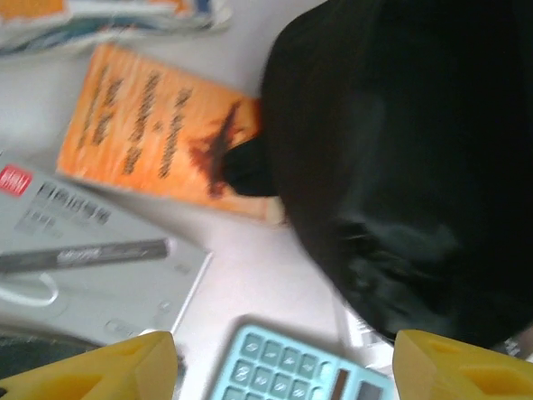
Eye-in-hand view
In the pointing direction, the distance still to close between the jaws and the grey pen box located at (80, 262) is 4.8 in.
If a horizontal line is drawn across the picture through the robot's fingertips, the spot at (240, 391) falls below it.
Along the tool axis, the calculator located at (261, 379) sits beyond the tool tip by 5.2 in.
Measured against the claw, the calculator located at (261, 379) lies left.
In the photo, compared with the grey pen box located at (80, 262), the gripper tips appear lower.
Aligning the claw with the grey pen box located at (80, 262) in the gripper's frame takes 5.1 in left and 2.1 in down.
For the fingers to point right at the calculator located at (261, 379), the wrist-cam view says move down.
